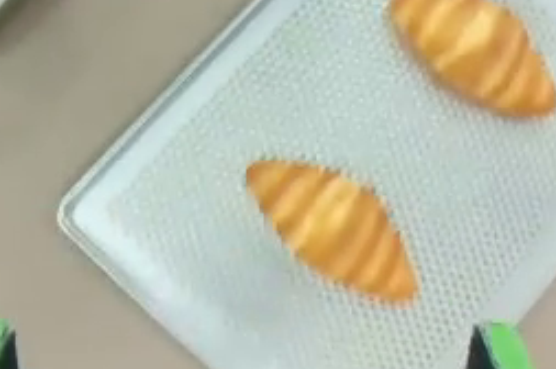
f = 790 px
how wide would u say the croissant at (330, 220) is
Answer in cm. Reply in plain English. -> About 6 cm across.
Let me know the depth of the perforated tray. Answer in cm. Reply in plain English. -> 57 cm.
depth from camera for the croissant at (330, 220)
Answer in cm. Reply in plain English. -> Maybe 53 cm.
How long is the croissant at (330, 220), as best you can tell? Answer in cm. Reply in plain English. -> 14 cm or so.
